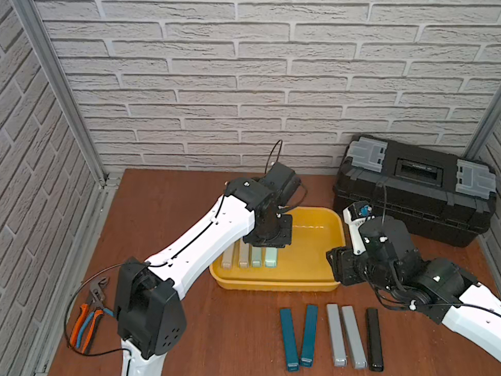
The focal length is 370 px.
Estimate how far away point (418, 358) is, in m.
0.868
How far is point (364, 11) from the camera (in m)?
0.866
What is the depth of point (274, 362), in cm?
86.1
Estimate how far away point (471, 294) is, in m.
0.501
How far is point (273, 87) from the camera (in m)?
1.026
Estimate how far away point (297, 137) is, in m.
1.153
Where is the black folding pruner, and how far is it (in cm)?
(373, 315), 90.1 cm
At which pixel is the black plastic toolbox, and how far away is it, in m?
(447, 198), 0.957 m
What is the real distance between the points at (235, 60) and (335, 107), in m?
0.318
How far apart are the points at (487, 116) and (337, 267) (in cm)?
73.8
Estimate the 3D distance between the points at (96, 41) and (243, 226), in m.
0.675
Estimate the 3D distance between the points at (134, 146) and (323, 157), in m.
0.605
